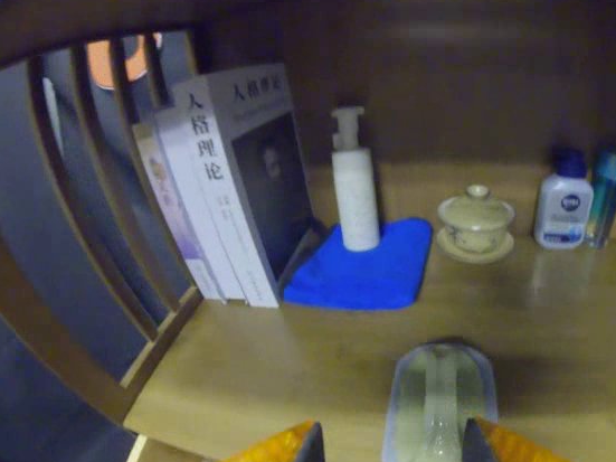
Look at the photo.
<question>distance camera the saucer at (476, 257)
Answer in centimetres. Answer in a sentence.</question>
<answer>From the viewpoint of this photo, the saucer at (476, 257) is 35.7 centimetres away.</answer>
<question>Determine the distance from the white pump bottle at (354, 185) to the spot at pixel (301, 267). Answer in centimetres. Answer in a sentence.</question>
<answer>The spot at pixel (301, 267) lies at a distance from the white pump bottle at (354, 185) of about 11.9 centimetres.</answer>
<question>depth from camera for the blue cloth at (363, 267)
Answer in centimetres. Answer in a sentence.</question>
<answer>From where the picture was taken, the blue cloth at (363, 267) is about 38.2 centimetres away.</answer>
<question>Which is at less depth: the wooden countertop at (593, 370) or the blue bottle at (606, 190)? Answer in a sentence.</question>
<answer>Measured from the camera, the closer of the wooden countertop at (593, 370) and the blue bottle at (606, 190) is the wooden countertop.</answer>
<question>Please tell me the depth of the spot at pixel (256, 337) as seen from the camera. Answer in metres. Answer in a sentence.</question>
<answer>The camera is separated from the spot at pixel (256, 337) by 0.343 metres.</answer>
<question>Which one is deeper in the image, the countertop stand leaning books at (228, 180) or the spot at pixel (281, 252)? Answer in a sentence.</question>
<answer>Checking the spot at pixel (281, 252) against the countertop stand leaning books at (228, 180), the farther from the camera turns out to be the spot at pixel (281, 252).</answer>
